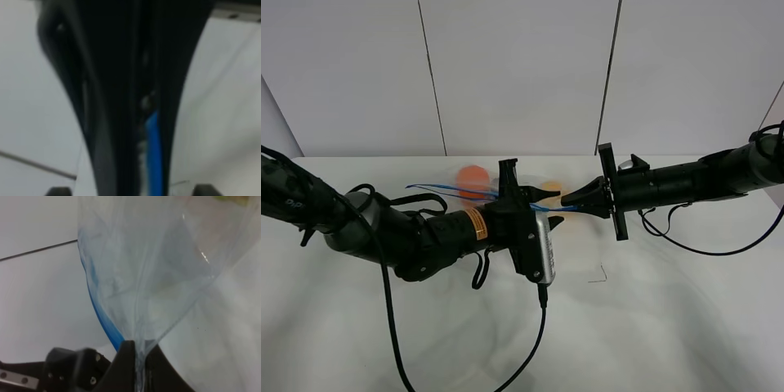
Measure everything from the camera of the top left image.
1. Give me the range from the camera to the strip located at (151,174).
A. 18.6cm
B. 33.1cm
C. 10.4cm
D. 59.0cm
C
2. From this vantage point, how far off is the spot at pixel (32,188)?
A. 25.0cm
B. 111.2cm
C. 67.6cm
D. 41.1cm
D
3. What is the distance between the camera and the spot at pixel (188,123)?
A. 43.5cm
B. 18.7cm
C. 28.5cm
C
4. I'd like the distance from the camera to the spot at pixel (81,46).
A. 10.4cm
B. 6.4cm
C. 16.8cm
A
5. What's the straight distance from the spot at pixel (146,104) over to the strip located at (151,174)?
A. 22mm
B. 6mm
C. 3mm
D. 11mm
A
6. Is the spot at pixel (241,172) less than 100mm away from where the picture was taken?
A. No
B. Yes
A
